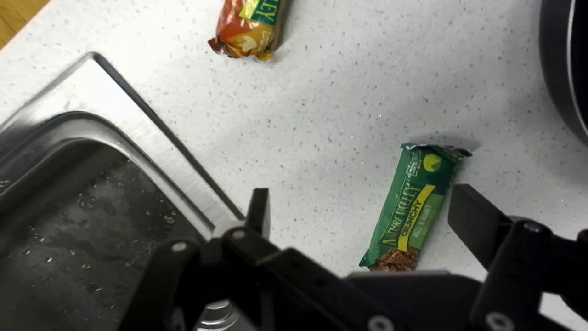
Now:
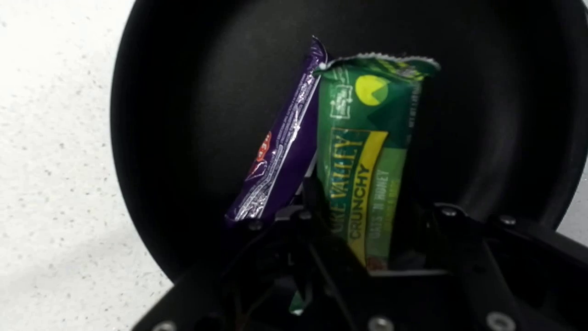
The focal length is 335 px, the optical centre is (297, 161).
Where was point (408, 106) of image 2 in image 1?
moved
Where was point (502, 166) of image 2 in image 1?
out of view
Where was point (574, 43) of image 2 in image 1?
out of view
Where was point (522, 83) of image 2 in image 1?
out of view
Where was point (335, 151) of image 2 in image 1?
moved
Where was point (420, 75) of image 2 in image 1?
moved
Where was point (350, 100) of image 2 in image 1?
moved
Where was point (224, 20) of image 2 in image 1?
out of view
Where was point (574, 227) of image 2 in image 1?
out of view
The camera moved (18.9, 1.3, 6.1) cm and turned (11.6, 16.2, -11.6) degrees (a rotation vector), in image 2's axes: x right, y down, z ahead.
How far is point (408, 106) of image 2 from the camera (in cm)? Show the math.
Match in image 1: it moved, so can't triangulate
Estimated depth ≈ 13.6 cm
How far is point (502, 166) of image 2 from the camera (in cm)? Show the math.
Match in image 1: out of view, so can't triangulate
Estimated depth ≈ 25.2 cm
